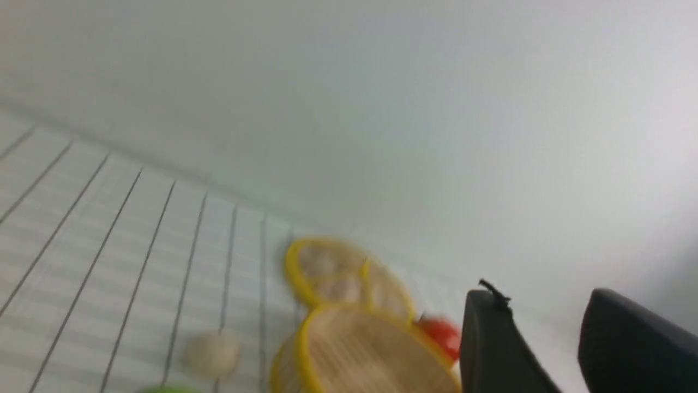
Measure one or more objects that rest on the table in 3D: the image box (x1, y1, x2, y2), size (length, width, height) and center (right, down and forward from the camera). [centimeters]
beige round object: [184, 332, 240, 379]; [5.3, 4.5, 2.0]; [-13.8, 16.3, 50.2] cm

